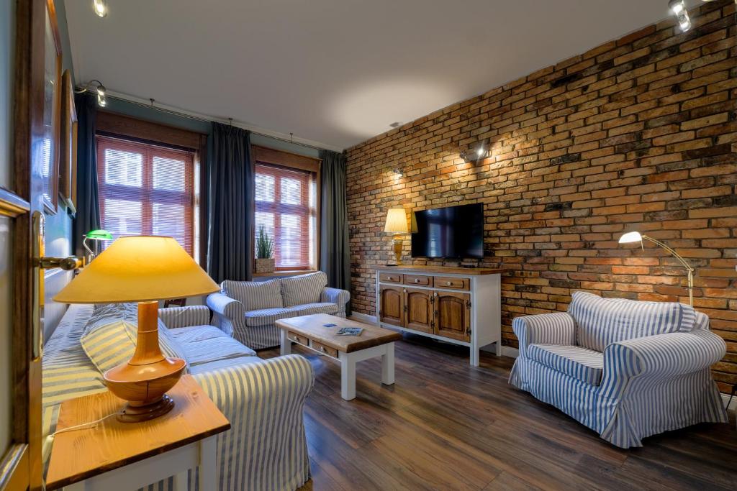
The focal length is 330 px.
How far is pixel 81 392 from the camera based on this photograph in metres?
1.23

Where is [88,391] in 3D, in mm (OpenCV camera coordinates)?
(-1034, 539, 1235)

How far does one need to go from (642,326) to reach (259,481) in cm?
255

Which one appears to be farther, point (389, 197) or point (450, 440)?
point (389, 197)

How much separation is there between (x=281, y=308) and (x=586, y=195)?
348 cm

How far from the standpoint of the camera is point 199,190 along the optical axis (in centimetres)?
432

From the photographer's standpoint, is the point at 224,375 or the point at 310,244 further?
the point at 310,244

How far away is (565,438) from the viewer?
6.64 feet

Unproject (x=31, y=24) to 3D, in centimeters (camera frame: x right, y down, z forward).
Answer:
(-63, -42, 63)

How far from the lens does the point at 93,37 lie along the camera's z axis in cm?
278

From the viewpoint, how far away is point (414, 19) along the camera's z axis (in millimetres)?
2580

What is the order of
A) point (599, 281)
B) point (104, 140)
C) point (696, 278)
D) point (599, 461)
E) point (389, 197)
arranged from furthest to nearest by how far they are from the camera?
point (389, 197), point (104, 140), point (599, 281), point (696, 278), point (599, 461)

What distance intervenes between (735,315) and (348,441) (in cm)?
276

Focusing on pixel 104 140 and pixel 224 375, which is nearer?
pixel 224 375

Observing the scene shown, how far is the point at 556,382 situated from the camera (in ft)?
7.60

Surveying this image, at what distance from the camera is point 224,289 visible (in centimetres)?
399

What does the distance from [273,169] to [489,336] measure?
377 cm

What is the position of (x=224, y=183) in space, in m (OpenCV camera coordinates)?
(-1.88, -0.81, 4.38)

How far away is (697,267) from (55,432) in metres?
3.67

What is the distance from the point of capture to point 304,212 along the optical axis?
5473 mm

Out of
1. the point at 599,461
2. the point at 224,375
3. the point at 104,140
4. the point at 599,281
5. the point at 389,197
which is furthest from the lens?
the point at 389,197

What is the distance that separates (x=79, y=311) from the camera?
7.07 ft

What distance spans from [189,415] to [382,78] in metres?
3.34
